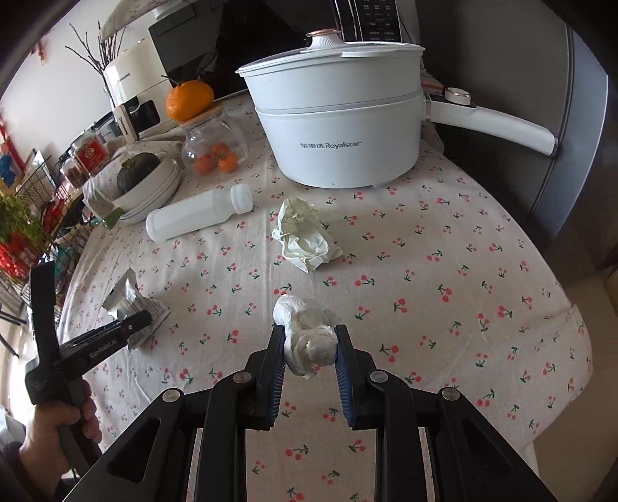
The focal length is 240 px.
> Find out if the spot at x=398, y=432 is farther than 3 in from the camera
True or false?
false
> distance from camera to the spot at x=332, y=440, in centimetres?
14.2 cm
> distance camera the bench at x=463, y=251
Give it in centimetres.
20.5 cm
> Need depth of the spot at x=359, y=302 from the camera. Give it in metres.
0.203 m
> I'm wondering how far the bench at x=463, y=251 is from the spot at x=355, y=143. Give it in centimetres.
15.7 cm
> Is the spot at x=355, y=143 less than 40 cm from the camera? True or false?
true
